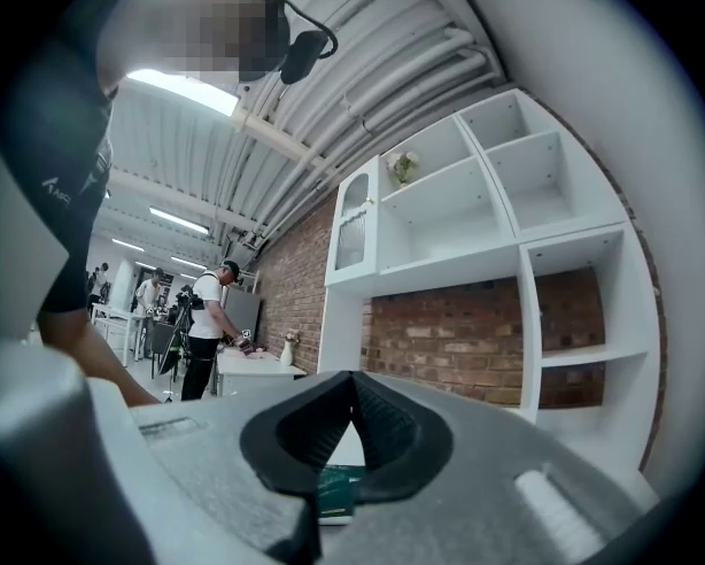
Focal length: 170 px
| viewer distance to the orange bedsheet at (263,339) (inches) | orange bedsheet not visible |
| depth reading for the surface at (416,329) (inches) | 29.5 |
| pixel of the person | (202,329) |
